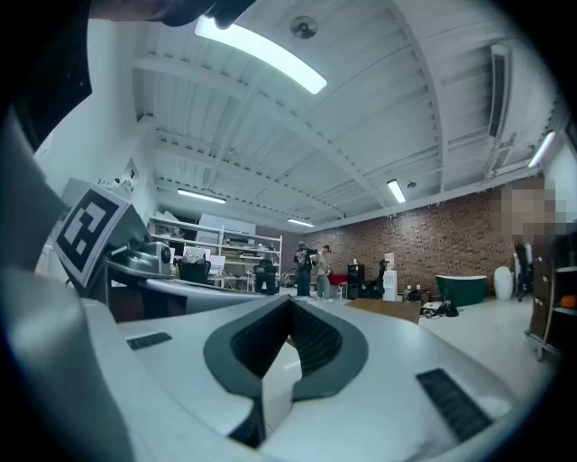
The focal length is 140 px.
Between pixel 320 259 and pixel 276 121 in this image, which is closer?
pixel 276 121

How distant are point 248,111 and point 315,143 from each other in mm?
989

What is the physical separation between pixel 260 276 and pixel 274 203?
222.8 cm

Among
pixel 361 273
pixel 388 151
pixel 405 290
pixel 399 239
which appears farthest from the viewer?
pixel 361 273

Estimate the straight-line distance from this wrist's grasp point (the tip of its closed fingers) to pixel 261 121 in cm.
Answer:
211.1

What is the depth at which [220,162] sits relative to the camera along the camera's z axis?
7.316 feet

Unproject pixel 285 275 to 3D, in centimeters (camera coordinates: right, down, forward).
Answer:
(-19.1, 198.9, 565.3)

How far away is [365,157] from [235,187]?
2.966 metres

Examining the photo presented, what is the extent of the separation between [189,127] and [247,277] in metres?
3.573

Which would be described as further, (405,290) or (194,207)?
(194,207)

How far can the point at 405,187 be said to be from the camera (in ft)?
8.509

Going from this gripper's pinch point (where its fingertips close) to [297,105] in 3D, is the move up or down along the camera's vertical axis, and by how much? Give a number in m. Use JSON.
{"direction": "up", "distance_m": 1.559}

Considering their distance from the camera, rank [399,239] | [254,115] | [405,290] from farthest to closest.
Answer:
1. [399,239]
2. [405,290]
3. [254,115]

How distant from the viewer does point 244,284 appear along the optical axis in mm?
3582

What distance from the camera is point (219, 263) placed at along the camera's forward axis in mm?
2729

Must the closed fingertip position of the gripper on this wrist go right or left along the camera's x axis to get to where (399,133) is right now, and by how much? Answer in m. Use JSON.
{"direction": "right", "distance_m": 1.632}

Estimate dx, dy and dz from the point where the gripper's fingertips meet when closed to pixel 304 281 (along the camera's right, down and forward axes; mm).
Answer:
(390, 1337, 3333)

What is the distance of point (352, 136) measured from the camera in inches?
66.12

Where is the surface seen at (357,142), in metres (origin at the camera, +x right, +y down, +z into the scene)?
(1.045, -1.349, 1.759)

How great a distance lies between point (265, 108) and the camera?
49.04 inches

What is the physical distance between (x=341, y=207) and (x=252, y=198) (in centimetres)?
273.2

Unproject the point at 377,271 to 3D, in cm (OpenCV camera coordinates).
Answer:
(248.8, 118.8, 338.5)

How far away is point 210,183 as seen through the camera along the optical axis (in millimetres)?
2562

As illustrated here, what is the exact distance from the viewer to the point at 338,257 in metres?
4.503

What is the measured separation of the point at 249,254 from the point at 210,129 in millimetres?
3320

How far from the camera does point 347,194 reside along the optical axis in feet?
10.891

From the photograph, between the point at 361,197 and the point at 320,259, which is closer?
the point at 361,197
